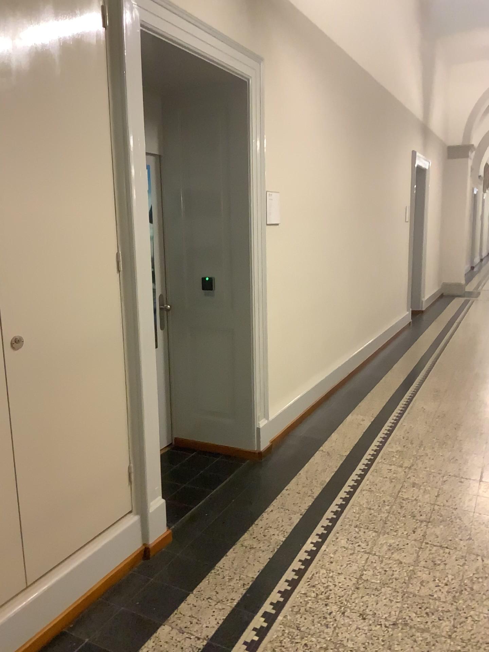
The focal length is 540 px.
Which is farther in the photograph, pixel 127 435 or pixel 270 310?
pixel 270 310

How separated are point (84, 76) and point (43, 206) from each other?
54cm

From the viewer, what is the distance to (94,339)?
2189 millimetres

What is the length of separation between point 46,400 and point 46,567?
637 millimetres

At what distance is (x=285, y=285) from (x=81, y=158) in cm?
212

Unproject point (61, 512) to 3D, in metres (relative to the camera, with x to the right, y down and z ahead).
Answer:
(-0.70, 0.74, 2.08)

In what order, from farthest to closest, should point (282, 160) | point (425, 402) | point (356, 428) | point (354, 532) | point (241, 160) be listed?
point (425, 402) > point (356, 428) > point (282, 160) > point (241, 160) > point (354, 532)

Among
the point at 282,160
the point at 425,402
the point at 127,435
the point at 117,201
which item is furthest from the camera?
the point at 425,402

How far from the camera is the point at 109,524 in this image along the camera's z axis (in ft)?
7.72

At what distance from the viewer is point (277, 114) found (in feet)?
12.0

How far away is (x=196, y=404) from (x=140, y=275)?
1.61 metres

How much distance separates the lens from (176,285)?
12.0 ft

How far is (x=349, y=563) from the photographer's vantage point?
8.02 feet

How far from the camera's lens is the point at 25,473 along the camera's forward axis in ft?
6.25

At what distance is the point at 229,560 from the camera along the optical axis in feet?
8.10

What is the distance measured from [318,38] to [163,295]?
246 centimetres

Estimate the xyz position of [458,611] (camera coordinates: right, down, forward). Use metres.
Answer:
(0.85, 1.15, 2.13)

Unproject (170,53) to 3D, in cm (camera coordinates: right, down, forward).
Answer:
(-35, -129, 264)

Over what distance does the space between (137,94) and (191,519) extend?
81.4 inches

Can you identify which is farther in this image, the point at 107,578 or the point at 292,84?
the point at 292,84

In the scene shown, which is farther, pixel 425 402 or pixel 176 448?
pixel 425 402

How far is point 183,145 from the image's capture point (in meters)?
3.45

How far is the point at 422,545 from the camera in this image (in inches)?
101
